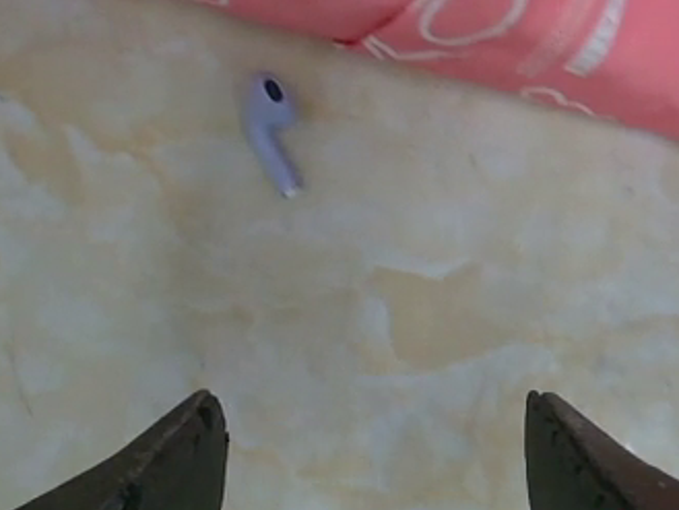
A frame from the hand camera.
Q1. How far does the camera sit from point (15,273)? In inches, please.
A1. Somewhere near 8.6 in.

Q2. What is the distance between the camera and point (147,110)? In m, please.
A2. Depth: 0.223 m.

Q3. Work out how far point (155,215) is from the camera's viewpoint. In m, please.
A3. 0.221 m, roughly.

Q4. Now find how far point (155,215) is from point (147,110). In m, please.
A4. My estimate is 0.029 m.

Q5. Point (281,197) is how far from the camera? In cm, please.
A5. That's 22.3 cm.

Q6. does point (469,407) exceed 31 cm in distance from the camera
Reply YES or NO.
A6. NO

